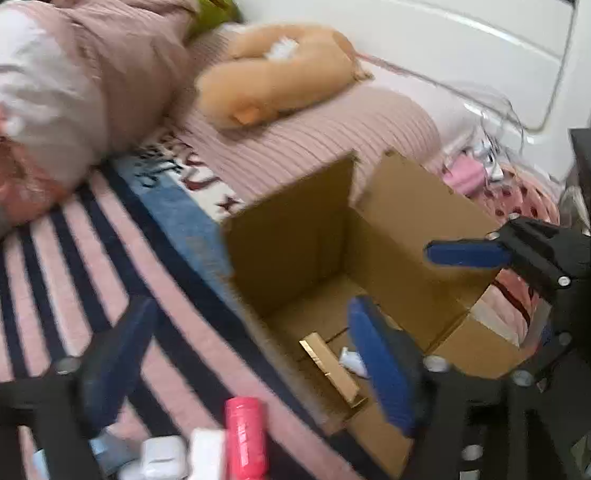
Q: What's the length of the vector from the white earbud-style case at column 163, row 459 to the tan plush toy at column 280, row 77 (inches)? No need to be exact.
A: About 20 inches.
Q: Is it more than 21 inches from the camera to the pink bottle at column 246, row 453? Return a boolean.
A: False
Q: How far back from the lens is the white earbud-style case at column 163, row 459 (inches)? No need to be exact.
A: About 9 inches.
Q: For my depth test, please say which of the white bar-shaped case at column 207, row 469 and the tan plush toy at column 280, row 77 is the farther object.
A: The tan plush toy is more distant.
